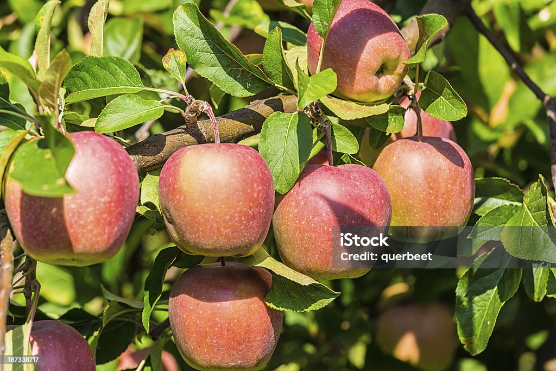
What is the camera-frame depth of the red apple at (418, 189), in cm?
126.2
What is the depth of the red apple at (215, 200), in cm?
117.1
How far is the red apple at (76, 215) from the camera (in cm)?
113.4
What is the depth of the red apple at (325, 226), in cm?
121.4
